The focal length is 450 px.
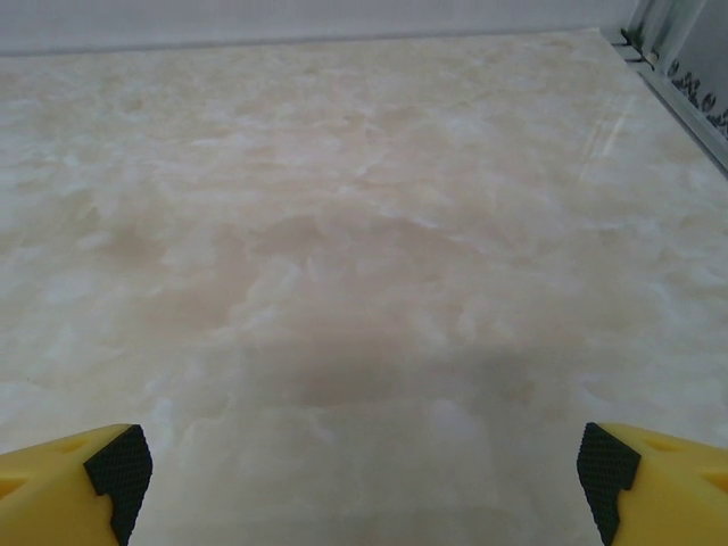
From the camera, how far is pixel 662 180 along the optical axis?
26.4 centimetres

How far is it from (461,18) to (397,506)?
1.269 ft

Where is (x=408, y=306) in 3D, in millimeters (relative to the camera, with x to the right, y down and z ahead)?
(21, 13, 210)

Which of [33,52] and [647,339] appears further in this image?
[33,52]

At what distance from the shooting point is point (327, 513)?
156 mm

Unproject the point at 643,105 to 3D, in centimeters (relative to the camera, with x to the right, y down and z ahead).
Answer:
(19.7, -12.2, 31.2)

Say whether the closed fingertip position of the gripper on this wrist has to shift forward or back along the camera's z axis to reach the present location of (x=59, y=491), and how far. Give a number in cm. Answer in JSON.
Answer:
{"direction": "back", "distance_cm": 2.4}

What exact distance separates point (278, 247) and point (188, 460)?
10.9 cm

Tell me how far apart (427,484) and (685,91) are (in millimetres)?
378

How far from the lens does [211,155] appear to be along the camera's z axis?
280 mm

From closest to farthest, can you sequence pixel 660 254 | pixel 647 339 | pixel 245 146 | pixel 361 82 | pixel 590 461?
pixel 590 461
pixel 647 339
pixel 660 254
pixel 245 146
pixel 361 82

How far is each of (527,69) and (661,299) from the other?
217 millimetres

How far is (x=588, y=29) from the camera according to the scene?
1.267 ft

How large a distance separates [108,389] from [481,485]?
0.154 meters

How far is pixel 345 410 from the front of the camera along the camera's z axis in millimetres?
179

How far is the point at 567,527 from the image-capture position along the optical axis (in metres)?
0.153

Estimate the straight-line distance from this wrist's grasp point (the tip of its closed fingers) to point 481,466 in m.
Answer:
0.091

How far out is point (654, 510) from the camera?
0.072 m

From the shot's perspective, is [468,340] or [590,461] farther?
[468,340]

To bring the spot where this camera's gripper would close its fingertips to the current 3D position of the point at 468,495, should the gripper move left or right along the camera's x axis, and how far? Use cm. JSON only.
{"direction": "right", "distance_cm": 3.7}

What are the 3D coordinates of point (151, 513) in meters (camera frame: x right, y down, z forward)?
(-0.075, 0.083, 0.156)

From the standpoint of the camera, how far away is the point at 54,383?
0.614ft

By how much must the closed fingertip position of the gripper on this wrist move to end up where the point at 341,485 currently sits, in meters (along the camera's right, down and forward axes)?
(-0.009, 0.040, 0.069)

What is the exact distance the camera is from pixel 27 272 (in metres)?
0.225

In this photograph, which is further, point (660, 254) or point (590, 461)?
point (660, 254)

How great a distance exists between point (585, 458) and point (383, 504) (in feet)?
0.284

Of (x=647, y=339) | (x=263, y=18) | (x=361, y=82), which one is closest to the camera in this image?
(x=647, y=339)
